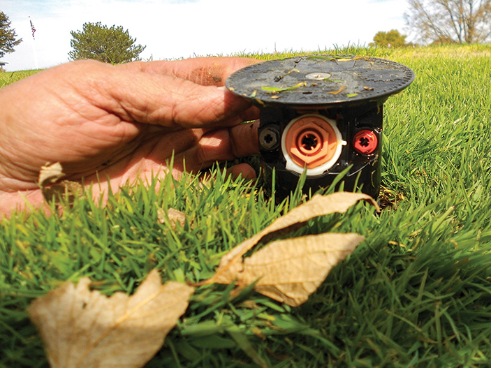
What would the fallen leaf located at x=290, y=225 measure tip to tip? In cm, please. 12.4 cm.
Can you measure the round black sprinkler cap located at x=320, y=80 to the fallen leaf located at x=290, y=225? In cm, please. 13.7 cm.
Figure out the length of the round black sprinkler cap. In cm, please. 16.0 cm.
